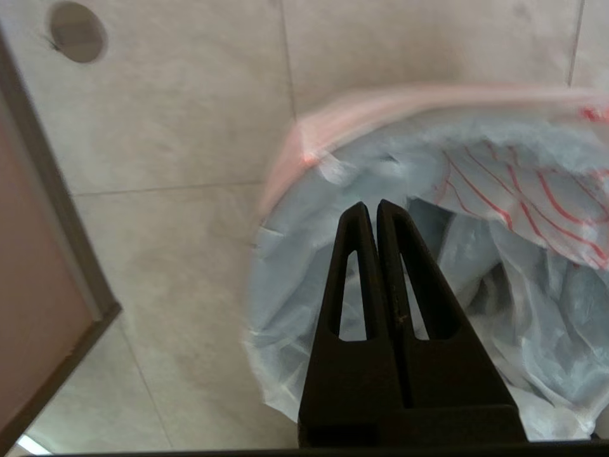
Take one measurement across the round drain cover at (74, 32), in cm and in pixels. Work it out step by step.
Real span ~ 5.9 cm
Endpoints: (51, 32), (104, 32)
Span in pixels = 104 - 51 = 53 px
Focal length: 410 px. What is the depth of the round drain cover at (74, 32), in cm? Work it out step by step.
Distance = focal length * real span / span in pixels = 410 * 5.9 / 53 = 45.6 cm
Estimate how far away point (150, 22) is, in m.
0.44
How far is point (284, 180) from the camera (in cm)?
22.4
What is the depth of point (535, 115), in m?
0.21
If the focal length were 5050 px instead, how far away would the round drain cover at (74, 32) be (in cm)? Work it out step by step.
Distance = focal length * real span / span in pixels = 5050 * 5.9 / 53 = 562.2 cm
